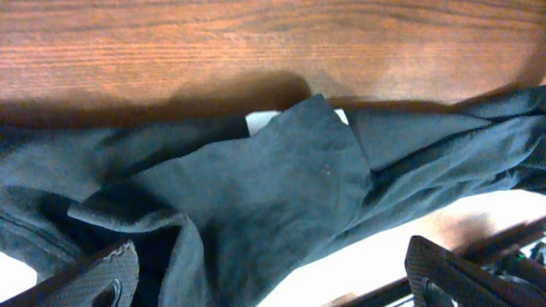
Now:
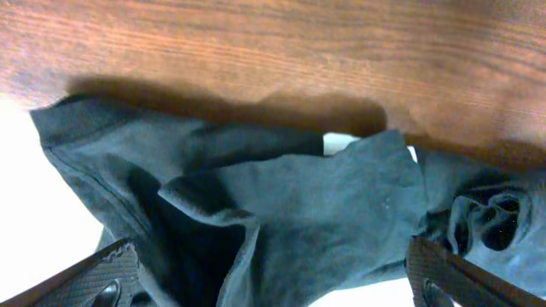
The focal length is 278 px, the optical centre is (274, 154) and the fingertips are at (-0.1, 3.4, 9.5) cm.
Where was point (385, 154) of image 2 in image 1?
[312, 121]
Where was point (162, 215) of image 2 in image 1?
[94, 235]
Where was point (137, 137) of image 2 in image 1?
[35, 161]
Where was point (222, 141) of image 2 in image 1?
[135, 146]
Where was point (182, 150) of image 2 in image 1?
[92, 164]
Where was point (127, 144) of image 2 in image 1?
[25, 171]
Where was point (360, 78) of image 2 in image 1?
[271, 51]
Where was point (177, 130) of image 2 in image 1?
[80, 144]
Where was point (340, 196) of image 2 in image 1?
[279, 173]
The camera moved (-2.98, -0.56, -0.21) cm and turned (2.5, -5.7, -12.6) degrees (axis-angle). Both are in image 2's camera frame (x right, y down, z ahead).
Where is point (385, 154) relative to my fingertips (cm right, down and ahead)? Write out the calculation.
Match in image 1: (312, 121)
Lens distortion: small
Without the rotation = (312, 121) rotated by (-2.5, 5.7, 12.6) degrees = (345, 145)
Shift in x = 345 - 385 = -40 px
Pixels from centre = 345 - 274 = 71 px
Depth = (focal length × move right - pixels from centre × move ahead) / shift = (278 × (-2.98) - 71 × (-0.21)) / (-40) = (-828.44 - (-14.91)) / (-40) = -813.53 / (-40) = 20.3 cm
Right of the camera = (x - centre x) × depth / focal length = (385 - 274) × 20.3 / 278 = 8.1 cm
Down from the camera = (y - centre y) × depth / focal length = (154 - 154) × 20.3 / 278 = 0.0 cm
From the fingertips = (right, down, depth) - fingertips = (8.1, 0.0, 20.3) - (-0.1, 3.4, 9.5) = (8.2, -3.4, 10.8) cm
Between the fingers? no
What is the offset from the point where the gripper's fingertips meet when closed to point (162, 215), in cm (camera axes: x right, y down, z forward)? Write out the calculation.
Match in image 1: (94, 235)
Lens distortion: small
Without the rotation = (94, 235) rotated by (-2.5, 5.7, 12.6) degrees = (116, 207)
Shift in x = 116 - 162 = -46 px
Pixels from centre = 116 - 274 = -158 px
Depth = (focal length × move right - pixels from centre × move ahead) / shift = (278 × (-2.98) - (-158) × (-0.21)) / (-46) = (-828.44 - 33.18) / (-46) = -861.62 / (-46) = 18.7 cm
Right of the camera = (x - centre x) × depth / focal length = (162 - 274) × 18.7 / 278 = -7.5 cm
Down from the camera = (y - centre y) × depth / focal length = (215 - 154) × 18.7 / 278 = 4.1 cm
From the fingertips = (right, down, depth) - fingertips = (-7.5, 4.1, 18.7) - (-0.1, 3.4, 9.5) = (-7.4, 0.7, 9.2) cm
Between the fingers? no
